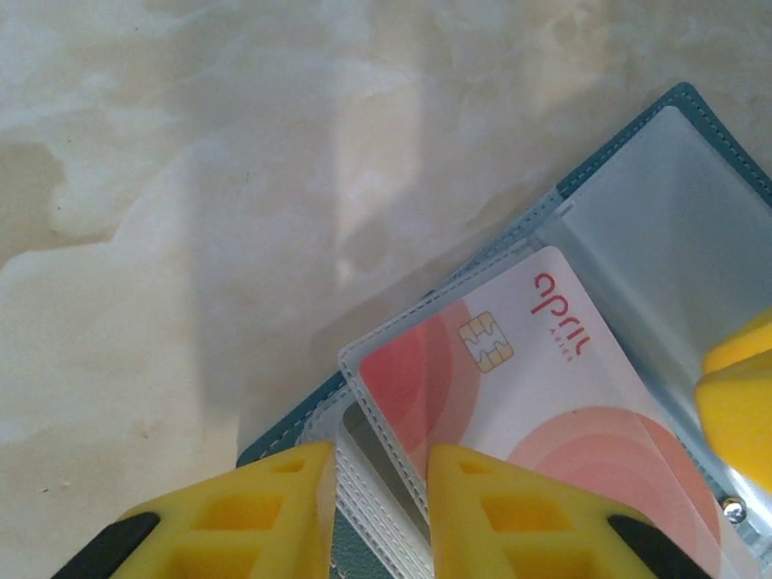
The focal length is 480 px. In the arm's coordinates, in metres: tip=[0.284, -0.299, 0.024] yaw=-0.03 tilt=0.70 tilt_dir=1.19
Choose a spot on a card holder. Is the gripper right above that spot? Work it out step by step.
Card holder: at (658, 222)
Spot straight below the gripper: (382, 466)
Offset right in the image ~ 0.075 m
Offset up in the image ~ 0.058 m
Image right, in the arm's axes = (cos(yaw), sin(yaw)) = (cos(-0.03), sin(-0.03)) = (1.000, -0.030)
Image up, in the arm's axes = (-sin(yaw), cos(yaw)) = (0.030, 1.000)
Move = offset right * image right + offset up * image up = 0.075 * (1.000, -0.030) + 0.058 * (0.030, 1.000) = (0.077, 0.056) m
Goal = tip + move = (0.284, -0.299) + (0.077, 0.056) = (0.361, -0.243) m
Length of the move = sqrt(0.077**2 + 0.056**2) = 0.095 m
Lined up (within 0.02 m)? 0.095 >= 0.02, so no
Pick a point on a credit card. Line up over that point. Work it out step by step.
Credit card: at (520, 387)
Spot straight below the gripper: (382, 466)
Offset right in the image ~ 0.030 m
Offset up in the image ~ 0.016 m
Image right, in the arm's axes = (cos(yaw), sin(yaw)) = (cos(-0.03), sin(-0.03)) = (1.000, -0.030)
Image up, in the arm's axes = (-sin(yaw), cos(yaw)) = (0.030, 1.000)
Move = offset right * image right + offset up * image up = 0.030 * (1.000, -0.030) + 0.016 * (0.030, 1.000) = (0.030, 0.015) m
Goal = tip + move = (0.284, -0.299) + (0.030, 0.015) = (0.314, -0.284) m
Length of the move = sqrt(0.030**2 + 0.015**2) = 0.034 m
Lined up to begin with (within 0.02 m)? 0.034 >= 0.02, so no
